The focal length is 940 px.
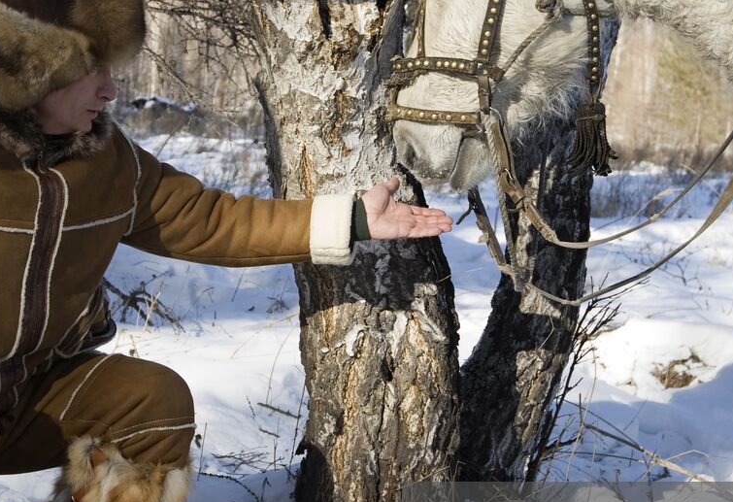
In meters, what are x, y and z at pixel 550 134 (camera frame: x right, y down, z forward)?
(0.56, -0.35, 2.84)

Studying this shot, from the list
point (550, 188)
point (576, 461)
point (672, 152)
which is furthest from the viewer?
point (672, 152)

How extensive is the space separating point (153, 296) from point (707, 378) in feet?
9.73

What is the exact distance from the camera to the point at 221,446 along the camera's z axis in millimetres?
3572

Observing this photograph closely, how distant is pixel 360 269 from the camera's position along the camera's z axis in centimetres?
248

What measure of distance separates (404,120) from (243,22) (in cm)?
191

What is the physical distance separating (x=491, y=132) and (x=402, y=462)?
3.14ft

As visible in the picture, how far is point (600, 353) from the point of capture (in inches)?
197

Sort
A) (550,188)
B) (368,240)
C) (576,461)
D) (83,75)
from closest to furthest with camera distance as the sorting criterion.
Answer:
(83,75) → (368,240) → (550,188) → (576,461)

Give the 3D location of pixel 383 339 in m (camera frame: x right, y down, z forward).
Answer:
(0.05, 0.24, 2.53)

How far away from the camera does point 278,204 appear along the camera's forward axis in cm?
235

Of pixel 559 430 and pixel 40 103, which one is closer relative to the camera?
pixel 40 103

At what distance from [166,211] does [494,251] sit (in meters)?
0.84

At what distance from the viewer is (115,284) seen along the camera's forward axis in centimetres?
594

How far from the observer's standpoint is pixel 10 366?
2216mm

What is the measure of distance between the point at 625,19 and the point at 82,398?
5.59ft

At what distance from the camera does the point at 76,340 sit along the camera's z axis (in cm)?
238

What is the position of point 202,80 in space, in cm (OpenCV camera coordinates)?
(-99, -104, 574)

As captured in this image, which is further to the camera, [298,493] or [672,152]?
[672,152]

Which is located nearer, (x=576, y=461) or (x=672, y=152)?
(x=576, y=461)

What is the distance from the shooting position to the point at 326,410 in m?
2.62

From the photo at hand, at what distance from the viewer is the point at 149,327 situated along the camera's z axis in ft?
16.8

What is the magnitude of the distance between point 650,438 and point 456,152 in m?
2.11
